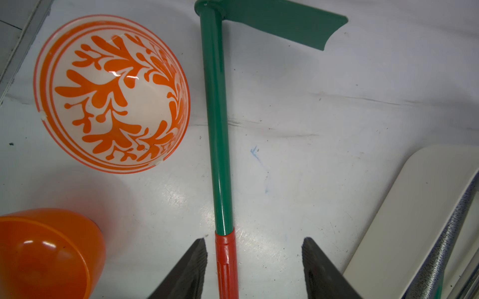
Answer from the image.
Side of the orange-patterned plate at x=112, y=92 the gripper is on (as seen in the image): right
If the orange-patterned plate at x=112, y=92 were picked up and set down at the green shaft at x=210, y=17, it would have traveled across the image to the right.
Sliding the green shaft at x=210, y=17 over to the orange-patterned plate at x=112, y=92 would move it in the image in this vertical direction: down.
